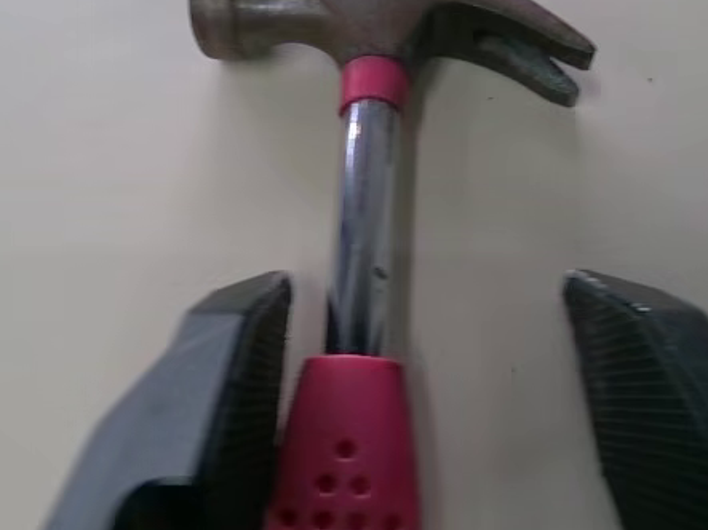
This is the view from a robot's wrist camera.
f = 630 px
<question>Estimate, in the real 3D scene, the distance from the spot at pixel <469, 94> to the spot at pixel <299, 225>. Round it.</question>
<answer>Approx. 4 centimetres.</answer>
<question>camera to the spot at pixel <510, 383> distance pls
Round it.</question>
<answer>Approx. 9 centimetres.</answer>
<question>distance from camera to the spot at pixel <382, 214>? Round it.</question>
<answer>Approx. 10 centimetres.</answer>
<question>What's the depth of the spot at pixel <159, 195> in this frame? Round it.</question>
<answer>Approx. 11 centimetres.</answer>
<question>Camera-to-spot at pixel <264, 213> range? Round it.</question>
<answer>Approx. 11 centimetres.</answer>
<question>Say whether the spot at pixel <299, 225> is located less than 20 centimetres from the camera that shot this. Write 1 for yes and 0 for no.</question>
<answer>1</answer>
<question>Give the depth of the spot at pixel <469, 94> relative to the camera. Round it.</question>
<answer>Approx. 11 centimetres.</answer>
